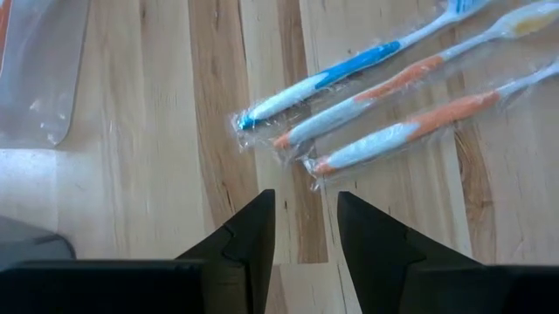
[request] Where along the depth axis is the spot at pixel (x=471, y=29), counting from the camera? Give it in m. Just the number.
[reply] 0.18
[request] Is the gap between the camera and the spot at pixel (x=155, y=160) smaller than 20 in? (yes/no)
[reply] yes
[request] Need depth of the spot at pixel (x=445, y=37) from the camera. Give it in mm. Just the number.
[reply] 182
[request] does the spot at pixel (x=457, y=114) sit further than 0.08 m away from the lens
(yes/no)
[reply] yes
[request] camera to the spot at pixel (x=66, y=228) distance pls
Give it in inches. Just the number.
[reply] 9
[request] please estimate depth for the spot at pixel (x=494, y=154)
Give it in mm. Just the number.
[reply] 172
